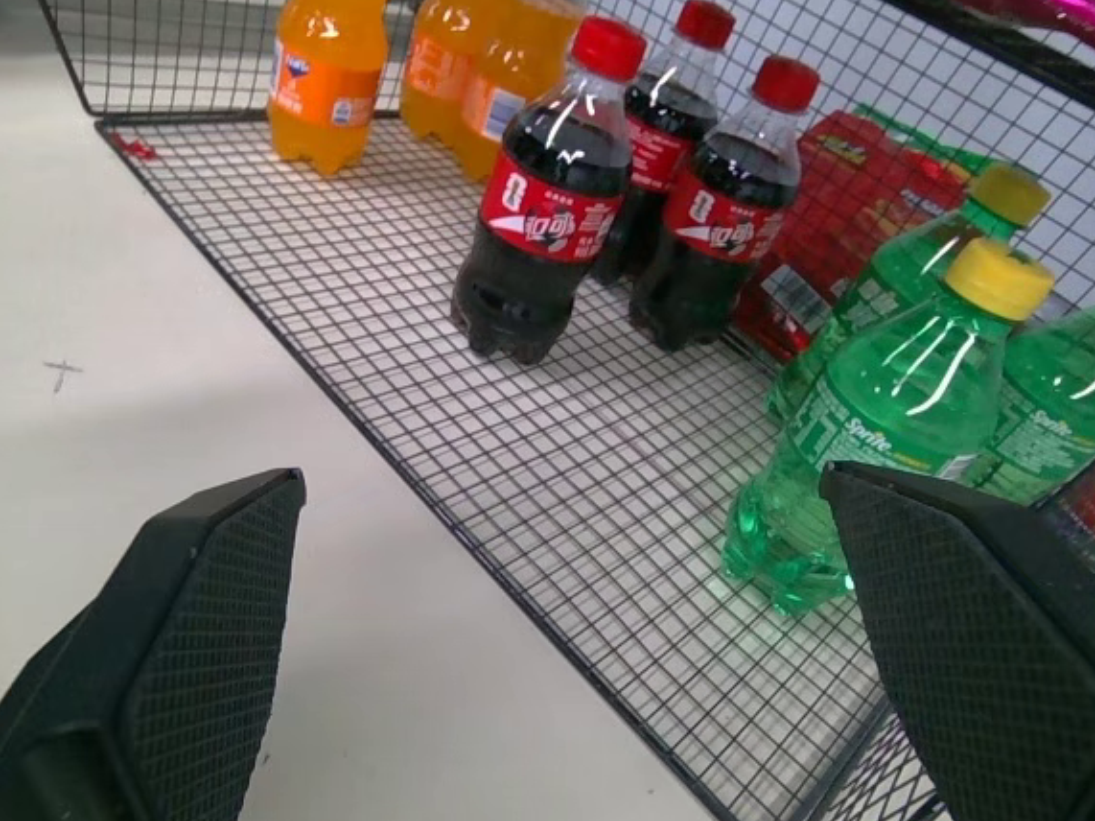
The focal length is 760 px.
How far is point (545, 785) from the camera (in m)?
0.244
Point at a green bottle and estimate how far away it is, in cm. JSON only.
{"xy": [906, 398], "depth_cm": 25.8}
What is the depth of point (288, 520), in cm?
9.9
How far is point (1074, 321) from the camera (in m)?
0.327
